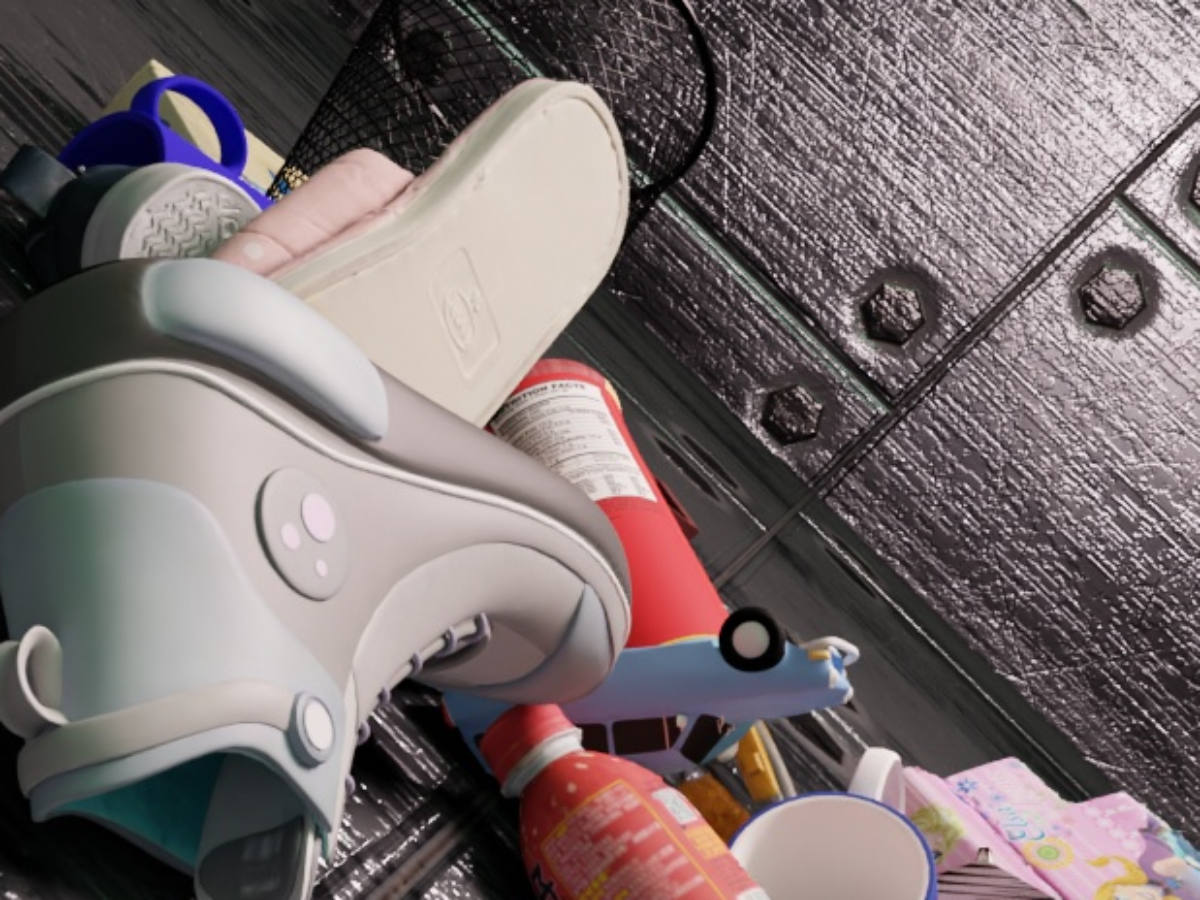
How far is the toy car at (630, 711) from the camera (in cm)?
65.3
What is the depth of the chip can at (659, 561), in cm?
85.7
